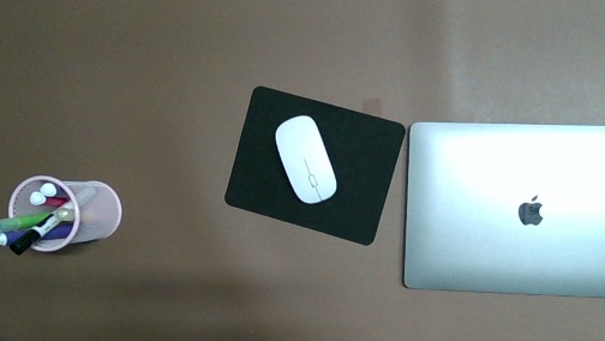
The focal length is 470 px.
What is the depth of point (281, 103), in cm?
61.0
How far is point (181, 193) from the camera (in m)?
0.634
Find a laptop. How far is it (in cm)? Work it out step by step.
Pixel: (535, 209)
Opposite edges: (529, 293), (536, 125)
Size in the image = √((536 - 529)² + (293 - 125)²) = 168 px
Actual size ≈ 20.9 cm
Depth = focal length × actual size / size in the image = 470 × 20.9 / 168 = 58.5 cm
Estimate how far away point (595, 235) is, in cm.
57.1
